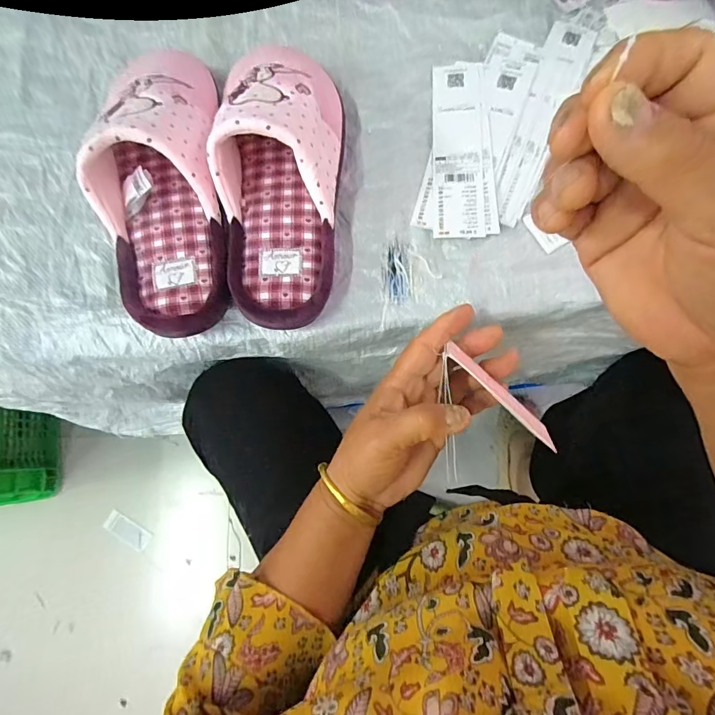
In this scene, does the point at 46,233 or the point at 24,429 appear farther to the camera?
the point at 24,429

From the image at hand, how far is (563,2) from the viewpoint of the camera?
1.425ft

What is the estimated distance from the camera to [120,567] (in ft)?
2.669

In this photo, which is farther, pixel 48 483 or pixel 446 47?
pixel 48 483

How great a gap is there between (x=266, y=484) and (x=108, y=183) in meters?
0.304

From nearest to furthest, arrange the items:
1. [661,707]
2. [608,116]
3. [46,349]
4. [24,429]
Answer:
[608,116] < [661,707] < [46,349] < [24,429]

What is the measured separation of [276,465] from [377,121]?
13.97 inches

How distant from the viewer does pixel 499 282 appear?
1.191 feet

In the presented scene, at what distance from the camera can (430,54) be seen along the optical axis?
0.422 meters

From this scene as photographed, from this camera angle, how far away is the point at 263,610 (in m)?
0.293

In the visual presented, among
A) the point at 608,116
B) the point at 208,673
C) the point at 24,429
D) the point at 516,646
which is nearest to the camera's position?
the point at 608,116

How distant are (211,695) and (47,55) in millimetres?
571

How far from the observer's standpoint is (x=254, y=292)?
333mm

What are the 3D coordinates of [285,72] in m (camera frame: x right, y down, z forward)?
(-0.059, -0.233, 0.349)

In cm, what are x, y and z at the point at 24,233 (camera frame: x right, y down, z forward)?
(-29.4, -10.9, 37.5)

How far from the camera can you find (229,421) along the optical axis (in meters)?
0.426

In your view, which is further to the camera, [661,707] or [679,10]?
[679,10]

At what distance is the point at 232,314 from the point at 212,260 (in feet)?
0.154

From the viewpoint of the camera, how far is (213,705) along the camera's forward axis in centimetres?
26.9

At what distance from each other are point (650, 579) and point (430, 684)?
0.445ft

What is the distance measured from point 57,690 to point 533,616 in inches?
38.14

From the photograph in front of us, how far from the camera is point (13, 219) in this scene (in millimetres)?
378

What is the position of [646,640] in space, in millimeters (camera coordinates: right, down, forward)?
(136, 133, 200)
